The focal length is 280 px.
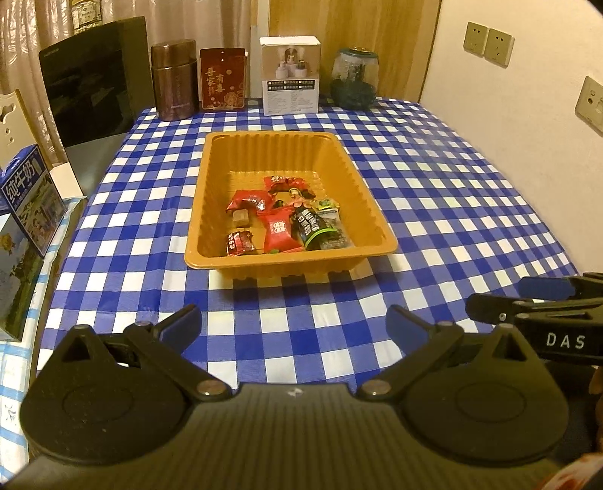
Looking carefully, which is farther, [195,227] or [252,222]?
[252,222]

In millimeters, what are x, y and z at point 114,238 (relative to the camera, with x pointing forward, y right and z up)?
(340, -255, 0)

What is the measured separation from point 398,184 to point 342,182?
0.437 feet

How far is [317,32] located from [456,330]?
0.79m

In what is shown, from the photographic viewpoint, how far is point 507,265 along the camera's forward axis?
0.35 meters

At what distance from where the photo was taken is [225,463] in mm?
37

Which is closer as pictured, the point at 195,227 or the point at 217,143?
the point at 195,227

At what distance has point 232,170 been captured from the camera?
0.46 metres

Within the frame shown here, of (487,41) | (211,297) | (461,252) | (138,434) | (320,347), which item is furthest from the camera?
(487,41)

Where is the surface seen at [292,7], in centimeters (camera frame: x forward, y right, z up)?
(54.3, -0.4, 59.5)

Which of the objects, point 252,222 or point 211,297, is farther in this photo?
point 252,222

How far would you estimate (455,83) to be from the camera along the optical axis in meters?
0.62

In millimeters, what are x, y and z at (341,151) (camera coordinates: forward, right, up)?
(421, 74, 135)

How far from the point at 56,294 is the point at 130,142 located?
1.277 ft

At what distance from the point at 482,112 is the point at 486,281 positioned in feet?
1.65

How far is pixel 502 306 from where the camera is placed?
136 millimetres

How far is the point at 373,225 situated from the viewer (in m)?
0.32

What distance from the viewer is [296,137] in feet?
1.47

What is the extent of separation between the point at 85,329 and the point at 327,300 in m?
0.26

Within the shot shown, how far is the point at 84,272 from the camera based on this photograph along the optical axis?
0.967ft

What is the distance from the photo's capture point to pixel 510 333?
0.07m

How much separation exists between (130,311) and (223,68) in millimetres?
561

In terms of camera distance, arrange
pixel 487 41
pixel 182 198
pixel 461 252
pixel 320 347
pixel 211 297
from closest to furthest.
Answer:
pixel 320 347
pixel 211 297
pixel 461 252
pixel 182 198
pixel 487 41
